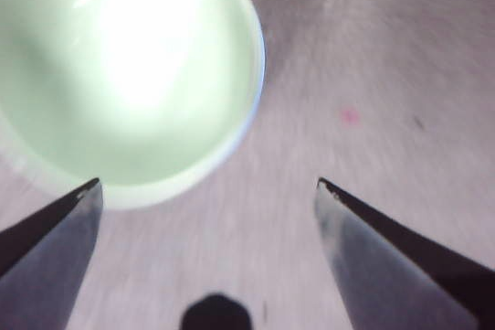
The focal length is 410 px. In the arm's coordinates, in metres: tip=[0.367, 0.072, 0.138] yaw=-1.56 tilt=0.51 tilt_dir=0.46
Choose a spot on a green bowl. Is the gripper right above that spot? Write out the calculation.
Green bowl: at (114, 48)
Spot straight below the gripper: (255, 168)
Gap right in the image ≈ -0.085 m
Gap up in the image ≈ 0.073 m
Image right, in the arm's axes = (cos(yaw), sin(yaw)) = (cos(-1.56), sin(-1.56)) = (0.011, -1.000)
Image up, in the arm's axes = (-sin(yaw), cos(yaw)) = (1.000, 0.011)
Move = gap right · image right + gap up · image up = -0.085 · (0.011, -1.000) + 0.073 · (1.000, 0.011) = (0.072, 0.086) m
New position = tip + move = (0.367, 0.072) + (0.072, 0.086) = (0.439, 0.158) m
Distance to move = √(0.072² + 0.086²) = 0.112 m
Lined up (within 0.02 m)? 0.112 ≥ 0.02, so no
